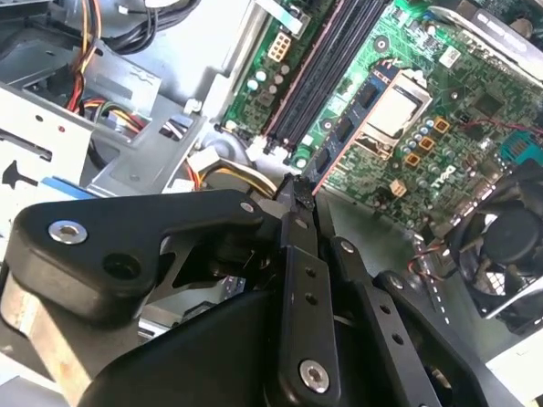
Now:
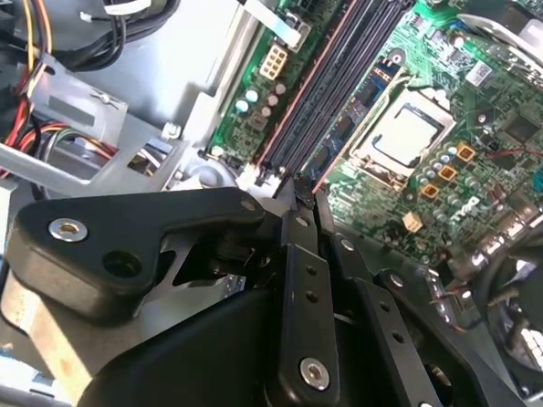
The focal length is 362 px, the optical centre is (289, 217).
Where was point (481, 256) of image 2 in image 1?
[458, 219]
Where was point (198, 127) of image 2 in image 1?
[214, 105]
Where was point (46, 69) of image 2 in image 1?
[96, 51]
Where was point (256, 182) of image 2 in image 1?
[264, 152]
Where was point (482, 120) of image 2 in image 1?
[454, 96]
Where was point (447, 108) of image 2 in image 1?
[424, 86]
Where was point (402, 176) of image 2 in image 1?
[388, 146]
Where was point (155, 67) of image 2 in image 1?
[179, 52]
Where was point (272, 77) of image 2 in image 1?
[278, 59]
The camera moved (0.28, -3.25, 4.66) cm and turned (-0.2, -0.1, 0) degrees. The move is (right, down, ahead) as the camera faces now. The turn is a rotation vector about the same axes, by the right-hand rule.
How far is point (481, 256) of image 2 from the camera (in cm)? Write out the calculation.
In image 1: (458, 219)
Lens distortion: small
Without the rotation = (458, 219) rotated by (0.2, 0.1, 0) degrees = (459, 218)
Parallax in y = 218 - 256 = -38 px
Pixels from centre = 218 - 217 = 1 px
Depth = (focal length × move down - pixels from centre × move ahead) / parallax = (362 × (-3.25) - 1 × 4.66) / (-38) = (-1176.5 - 4.66) / (-38) = -1181.16 / (-38) = 31.1 cm
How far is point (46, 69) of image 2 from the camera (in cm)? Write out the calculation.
In image 1: (96, 51)
Lens distortion: small
Without the rotation = (96, 51) rotated by (0.2, 0.1, 0) degrees = (97, 50)
Parallax in x = 97 - 46 = 51 px
Pixels from centre = 97 - 289 = -192 px
Depth = (focal length × move right - pixels from centre × move ahead) / parallax = (362 × 0.28 - (-192) × 4.66) / 51 = (101.36 - (-894.72)) / 51 = 996.08 / 51 = 19.5 cm
